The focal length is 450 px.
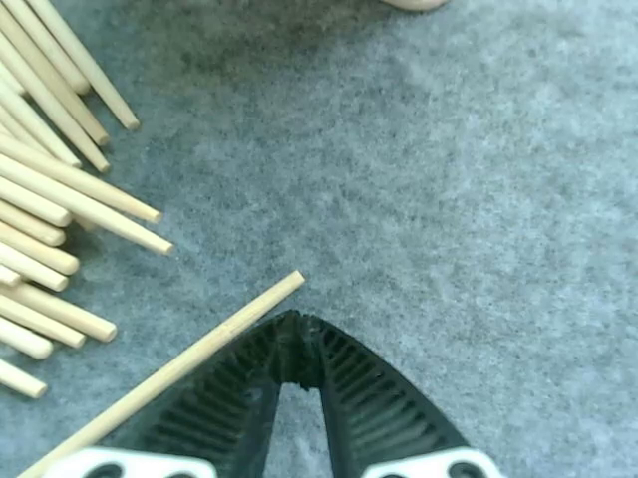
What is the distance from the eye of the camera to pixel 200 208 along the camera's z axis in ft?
0.473

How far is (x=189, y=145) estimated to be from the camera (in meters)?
0.147

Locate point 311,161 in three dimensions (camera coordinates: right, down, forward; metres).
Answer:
(-0.006, -0.026, 0.148)

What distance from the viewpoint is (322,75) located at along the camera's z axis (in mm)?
153

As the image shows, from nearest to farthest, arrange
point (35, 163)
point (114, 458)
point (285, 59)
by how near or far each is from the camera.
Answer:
1. point (114, 458)
2. point (35, 163)
3. point (285, 59)

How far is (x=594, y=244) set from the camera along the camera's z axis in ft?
0.482

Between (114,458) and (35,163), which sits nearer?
(114,458)

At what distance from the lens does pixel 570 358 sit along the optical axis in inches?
5.53

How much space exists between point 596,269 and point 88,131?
168 millimetres

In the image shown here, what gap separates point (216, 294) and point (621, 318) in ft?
0.420

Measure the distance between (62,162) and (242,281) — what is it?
0.213ft

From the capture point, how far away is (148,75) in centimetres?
15.1

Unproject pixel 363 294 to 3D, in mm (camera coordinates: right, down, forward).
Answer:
(10, 17, 141)

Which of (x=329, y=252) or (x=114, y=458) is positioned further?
(x=329, y=252)

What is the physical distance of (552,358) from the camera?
0.140 metres

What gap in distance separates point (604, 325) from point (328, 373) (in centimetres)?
9.8

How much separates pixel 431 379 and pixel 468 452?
0.202ft

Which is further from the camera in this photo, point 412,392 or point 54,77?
point 54,77

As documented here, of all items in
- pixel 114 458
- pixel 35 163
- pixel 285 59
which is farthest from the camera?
pixel 285 59

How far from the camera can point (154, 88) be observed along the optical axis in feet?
0.493

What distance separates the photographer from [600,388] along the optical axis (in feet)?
0.457

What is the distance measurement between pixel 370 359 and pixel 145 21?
0.444ft

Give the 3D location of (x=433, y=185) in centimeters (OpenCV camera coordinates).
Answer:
(3.4, -1.8, 14.8)
